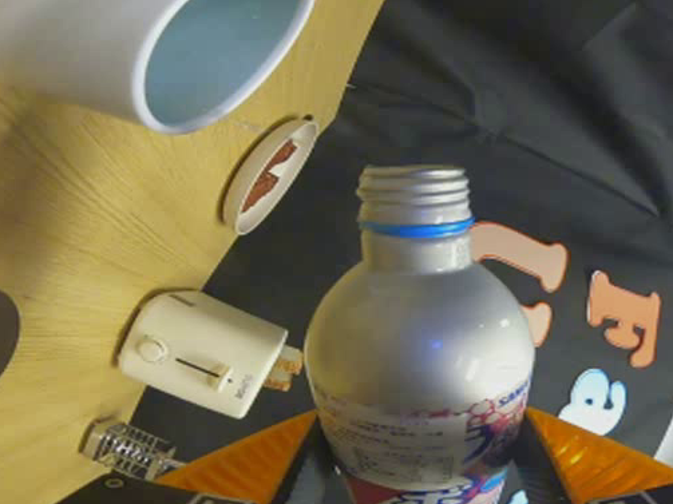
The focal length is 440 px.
Q: Of pixel <248, 217> and the silver bottle located at <420, 365>, which is a longer way from the camera?
A: Pixel <248, 217>, I'd say.
Q: Now determine: pixel <74, 256> or pixel <398, 297>, which is farther from the camera?
A: Pixel <74, 256> is farther.
Q: Which is nearer in depth, pixel <316, 276> or pixel <575, 440>?
A: Should be pixel <575, 440>.
Q: Report the point-to-point distance between pixel <398, 297> and pixel <135, 55>.
A: 9.8 centimeters
Q: distance camera the white cup located at <133, 36>
A: Approximately 9.2 centimeters.
Q: Depth of pixel <431, 405> from the viewer?
A: The depth is 9.7 centimeters.
